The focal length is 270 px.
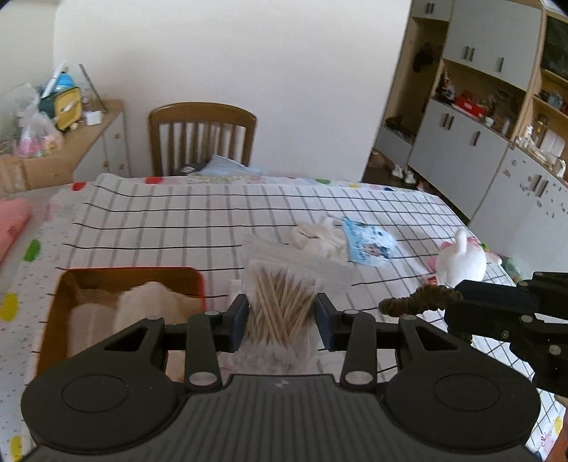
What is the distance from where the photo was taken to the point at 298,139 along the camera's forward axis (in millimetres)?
1239

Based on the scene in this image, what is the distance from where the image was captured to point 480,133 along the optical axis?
162.1 cm

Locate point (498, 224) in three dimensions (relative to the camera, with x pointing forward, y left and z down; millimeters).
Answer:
(1588, -1714, -95)

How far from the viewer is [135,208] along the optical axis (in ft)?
1.407

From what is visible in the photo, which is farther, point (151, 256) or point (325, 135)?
point (325, 135)

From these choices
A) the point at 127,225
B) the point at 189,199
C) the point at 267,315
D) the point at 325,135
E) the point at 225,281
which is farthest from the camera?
the point at 325,135

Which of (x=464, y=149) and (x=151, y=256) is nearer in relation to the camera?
(x=151, y=256)

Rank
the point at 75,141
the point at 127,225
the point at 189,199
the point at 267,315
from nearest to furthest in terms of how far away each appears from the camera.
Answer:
1. the point at 267,315
2. the point at 127,225
3. the point at 189,199
4. the point at 75,141

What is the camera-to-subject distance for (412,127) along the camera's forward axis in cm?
253.4

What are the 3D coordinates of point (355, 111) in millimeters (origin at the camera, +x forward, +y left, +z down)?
(1208, -372, -633)

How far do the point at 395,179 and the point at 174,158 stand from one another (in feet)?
7.273

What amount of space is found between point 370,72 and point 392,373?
129.5 cm

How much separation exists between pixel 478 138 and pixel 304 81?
1655 millimetres

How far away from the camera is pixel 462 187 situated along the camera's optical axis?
1.903m

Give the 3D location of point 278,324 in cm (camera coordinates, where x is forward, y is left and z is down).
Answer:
(14.4, 0.2, 4.9)

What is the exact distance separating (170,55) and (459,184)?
2.310 meters

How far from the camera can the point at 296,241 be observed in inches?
16.48

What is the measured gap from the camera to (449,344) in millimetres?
68

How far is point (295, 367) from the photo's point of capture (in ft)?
0.438

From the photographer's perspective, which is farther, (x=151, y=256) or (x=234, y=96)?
(x=234, y=96)

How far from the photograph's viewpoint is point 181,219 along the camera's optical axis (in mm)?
429

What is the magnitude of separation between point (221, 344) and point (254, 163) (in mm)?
1234

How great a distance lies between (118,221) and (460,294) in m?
0.472
